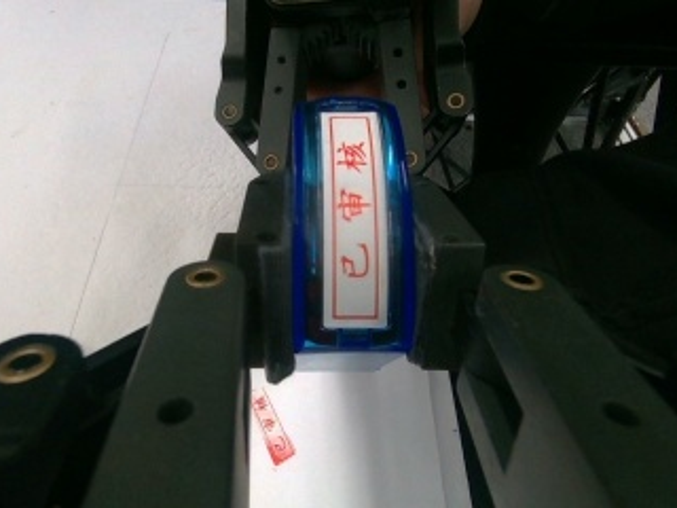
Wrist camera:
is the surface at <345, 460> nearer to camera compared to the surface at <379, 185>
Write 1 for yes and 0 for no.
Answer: 0
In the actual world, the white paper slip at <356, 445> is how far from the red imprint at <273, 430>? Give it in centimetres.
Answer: about 3.9 centimeters
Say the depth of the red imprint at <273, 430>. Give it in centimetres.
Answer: about 21.6 centimeters
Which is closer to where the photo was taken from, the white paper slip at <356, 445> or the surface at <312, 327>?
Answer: the surface at <312, 327>
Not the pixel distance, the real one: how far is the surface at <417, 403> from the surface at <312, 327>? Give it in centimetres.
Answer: about 15.0 centimeters
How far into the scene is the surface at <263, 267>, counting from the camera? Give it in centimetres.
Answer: about 8.6 centimeters
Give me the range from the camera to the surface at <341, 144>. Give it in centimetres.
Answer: about 10.7 centimeters
